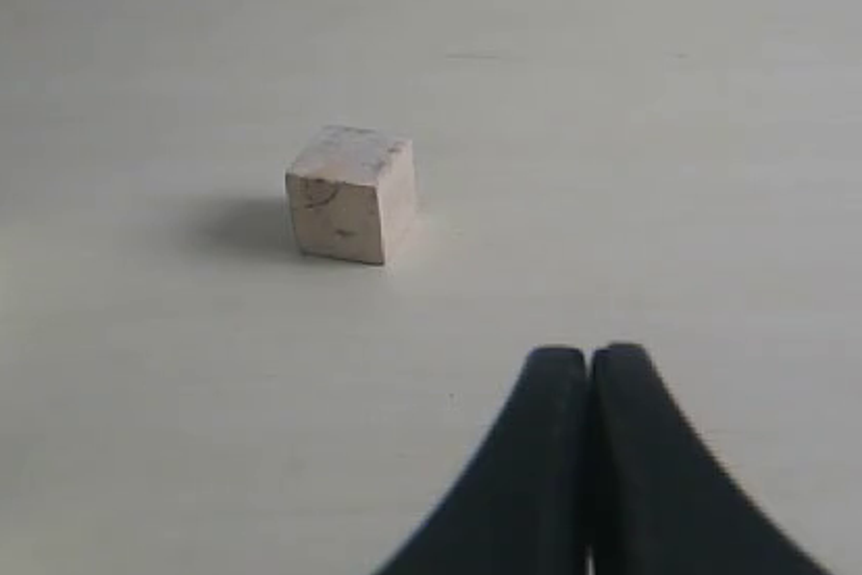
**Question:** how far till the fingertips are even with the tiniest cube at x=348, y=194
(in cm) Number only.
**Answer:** 26.8

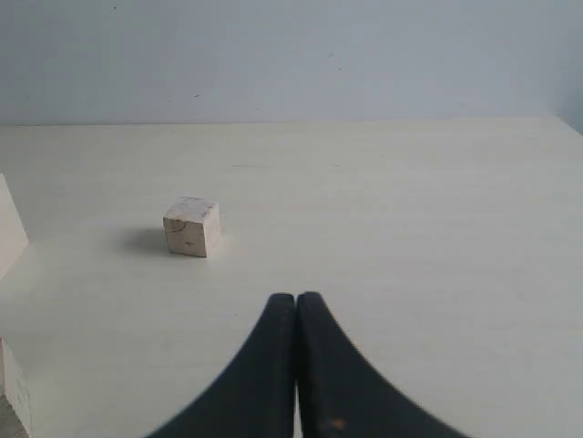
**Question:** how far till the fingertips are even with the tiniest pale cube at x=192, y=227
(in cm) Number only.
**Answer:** 26.8

